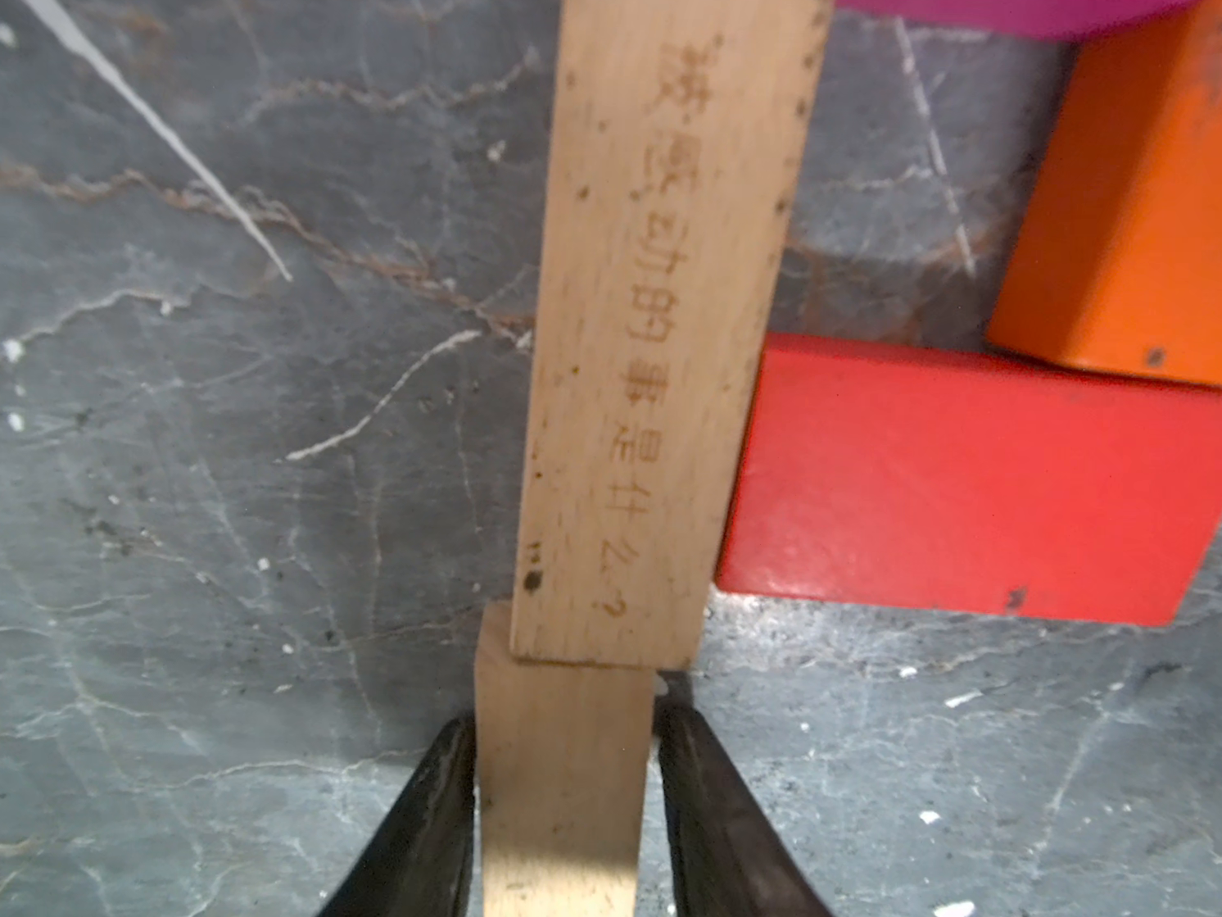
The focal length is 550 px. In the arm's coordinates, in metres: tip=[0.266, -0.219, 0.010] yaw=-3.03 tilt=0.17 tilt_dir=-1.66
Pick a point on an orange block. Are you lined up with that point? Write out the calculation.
Orange block: pixel (1187, 249)
Going straight down, the gripper lands at: (571, 755)
Gap right in the image ≈ 0.063 m
Gap up in the image ≈ 0.077 m
Image right, in the arm's axes = (cos(yaw), sin(yaw)) = (cos(-3.03), sin(-3.03)) = (-0.994, -0.111)
Image up, in the arm's axes = (-sin(yaw), cos(yaw)) = (0.111, -0.994)
Move = gap right × image right + gap up × image up = 0.063 × (-0.994, -0.111) + 0.077 × (0.111, -0.994) = (-0.054, -0.084) m
Target = tip + move = (0.266, -0.219) + (-0.054, -0.084) = (0.212, -0.303) m
Distance to move = √((-0.054)² + (-0.084)²) = 0.100 m
Lined up (within 0.02 m)? 0.100 ≥ 0.02, so no
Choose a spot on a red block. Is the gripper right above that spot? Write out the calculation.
Red block: pixel (946, 481)
Going straight down, the gripper lands at: (571, 755)
Gap right in the image ≈ 0.043 m
Gap up in the image ≈ 0.054 m
Image right, in the arm's axes = (cos(yaw), sin(yaw)) = (cos(-3.03), sin(-3.03)) = (-0.994, -0.111)
Image up, in the arm's axes = (-sin(yaw), cos(yaw)) = (0.111, -0.994)
Move = gap right × image right + gap up × image up = 0.043 × (-0.994, -0.111) + 0.054 × (0.111, -0.994) = (-0.037, -0.058) m
Target = tip + move = (0.266, -0.219) + (-0.037, -0.058) = (0.229, -0.277) m
Distance to move = √((-0.037)² + (-0.058)²) = 0.069 m
Lined up (within 0.02 m)? 0.069 ≥ 0.02, so no
